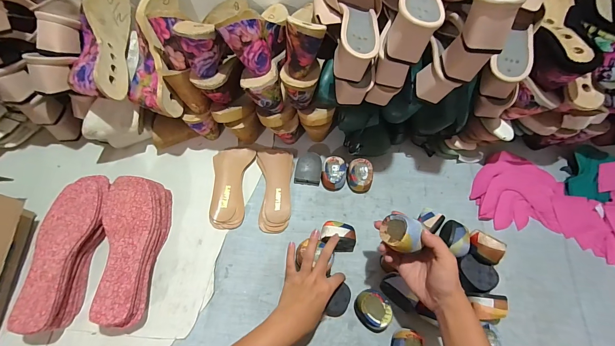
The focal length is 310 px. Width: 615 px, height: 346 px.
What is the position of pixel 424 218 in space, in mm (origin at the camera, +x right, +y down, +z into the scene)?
(208, 81, 545)

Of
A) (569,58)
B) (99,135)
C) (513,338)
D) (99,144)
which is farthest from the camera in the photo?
(99,144)

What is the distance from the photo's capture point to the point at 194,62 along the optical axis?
464 millimetres

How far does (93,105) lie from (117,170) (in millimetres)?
146

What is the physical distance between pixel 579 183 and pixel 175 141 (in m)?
0.798

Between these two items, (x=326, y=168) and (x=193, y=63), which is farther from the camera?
(x=326, y=168)

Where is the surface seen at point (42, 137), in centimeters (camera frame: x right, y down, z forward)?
(-57.8, -7.8, 66.6)

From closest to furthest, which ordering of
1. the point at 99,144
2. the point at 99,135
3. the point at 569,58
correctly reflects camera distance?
the point at 569,58 < the point at 99,135 < the point at 99,144

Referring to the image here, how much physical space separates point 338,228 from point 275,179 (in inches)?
6.60

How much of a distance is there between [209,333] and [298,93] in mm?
415

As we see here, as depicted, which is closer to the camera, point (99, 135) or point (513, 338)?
point (513, 338)

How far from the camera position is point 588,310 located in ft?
1.693

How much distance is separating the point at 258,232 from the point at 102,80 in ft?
1.174

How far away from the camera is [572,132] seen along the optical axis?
0.551 metres

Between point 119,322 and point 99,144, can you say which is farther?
point 99,144

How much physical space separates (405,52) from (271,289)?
16.91 inches

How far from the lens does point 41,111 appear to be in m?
0.573

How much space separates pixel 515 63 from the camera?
0.459 m

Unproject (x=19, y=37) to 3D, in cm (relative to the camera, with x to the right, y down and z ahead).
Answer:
(-47.5, -22.3, 50.4)

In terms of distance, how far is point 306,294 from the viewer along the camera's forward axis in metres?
0.444

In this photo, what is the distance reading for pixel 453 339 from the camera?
366 millimetres

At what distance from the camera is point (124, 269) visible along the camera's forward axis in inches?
19.25

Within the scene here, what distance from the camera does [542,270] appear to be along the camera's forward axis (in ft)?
1.769
